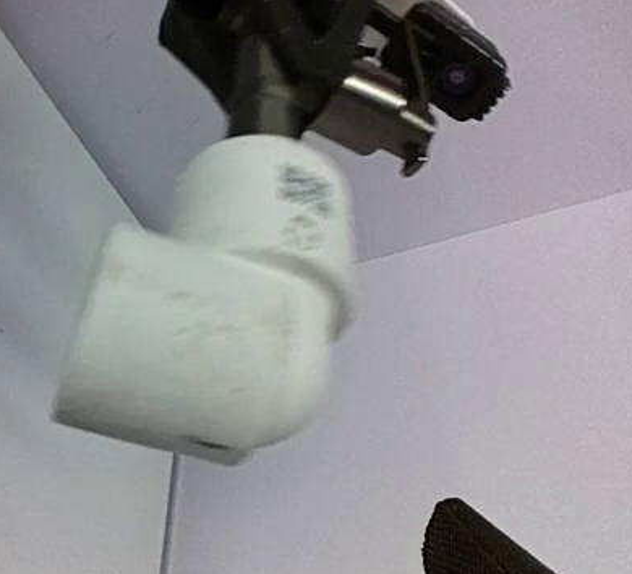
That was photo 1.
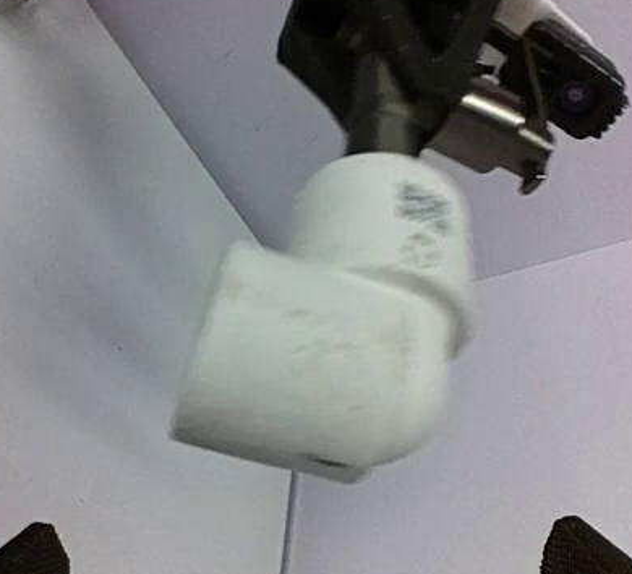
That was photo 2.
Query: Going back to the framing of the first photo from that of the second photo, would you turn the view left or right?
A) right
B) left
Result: A
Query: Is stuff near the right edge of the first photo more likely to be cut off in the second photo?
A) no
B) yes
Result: B
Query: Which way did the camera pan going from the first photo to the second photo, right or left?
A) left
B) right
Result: A
